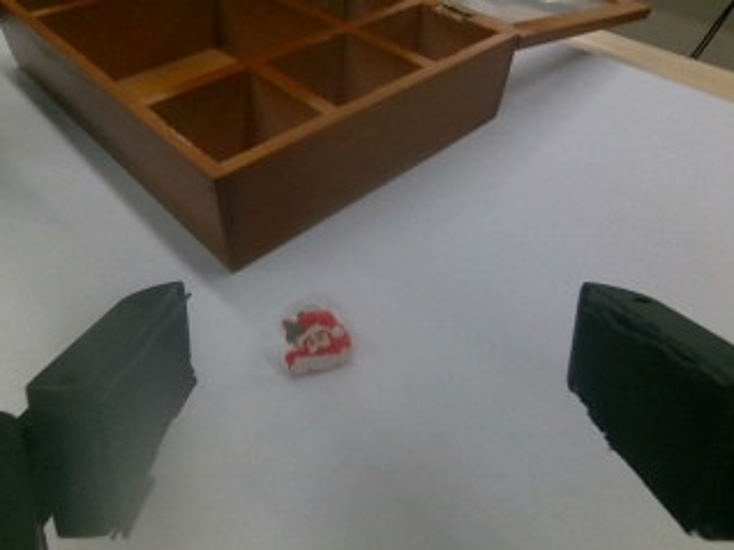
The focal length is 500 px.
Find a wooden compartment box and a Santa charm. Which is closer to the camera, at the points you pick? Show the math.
Wooden compartment box: at (261, 105), depth ~ 24.1 cm
Santa charm: at (319, 338), depth ~ 17.6 cm
Depths: 17.6 < 24.1
Closer: Santa charm
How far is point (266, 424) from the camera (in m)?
0.17
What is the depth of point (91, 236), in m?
0.23
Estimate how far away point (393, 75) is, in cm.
25.4
